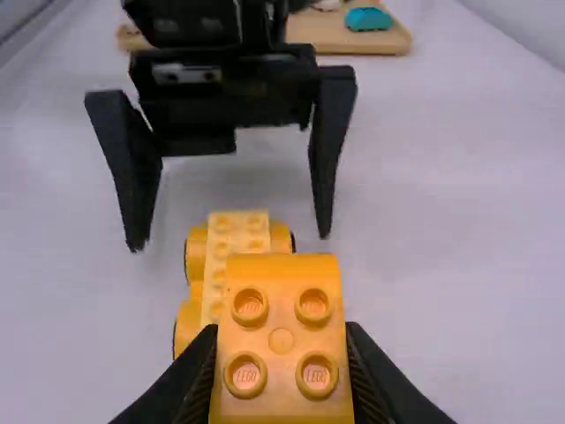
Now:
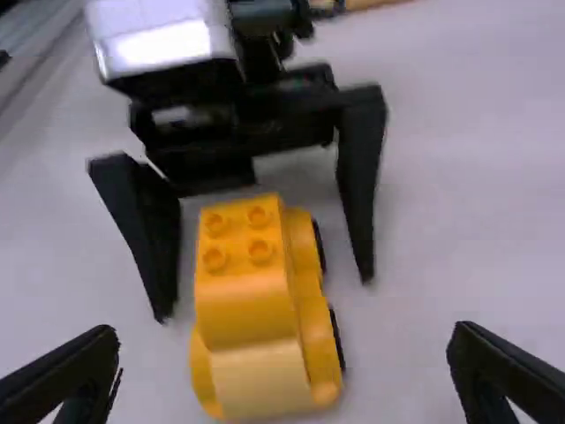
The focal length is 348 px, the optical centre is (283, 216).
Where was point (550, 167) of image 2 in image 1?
[474, 210]
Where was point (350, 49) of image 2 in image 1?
hidden
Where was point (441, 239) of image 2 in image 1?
[390, 254]
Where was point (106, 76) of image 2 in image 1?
moved
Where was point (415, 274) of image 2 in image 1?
[367, 279]
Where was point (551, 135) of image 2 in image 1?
[477, 186]
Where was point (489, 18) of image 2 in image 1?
[441, 82]
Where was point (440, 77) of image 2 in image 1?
[400, 123]
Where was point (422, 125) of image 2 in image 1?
[382, 160]
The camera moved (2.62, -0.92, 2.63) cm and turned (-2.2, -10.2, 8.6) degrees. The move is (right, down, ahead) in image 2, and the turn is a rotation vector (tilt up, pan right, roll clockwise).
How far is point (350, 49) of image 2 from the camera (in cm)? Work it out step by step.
Same point in image 1: hidden, so can't triangulate
Depth ≈ 34.1 cm
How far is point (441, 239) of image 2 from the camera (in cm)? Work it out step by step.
Same point in image 1: (390, 254)
Lens distortion: small
Corrected for the turn = (390, 254) rotated by (2.2, 10.2, -8.6) degrees = (466, 220)
Shift in x = 466 − 441 = 25 px
Pixels from centre = 466 − 283 = 183 px
Depth = (focal length × move right − pixels from centre × move ahead) ÷ shift = (348 × 2.62 − 183 × 2.63) ÷ 25 = (911.76 − 481.29) ÷ 25 = 430.47 ÷ 25 = 17.2 cm
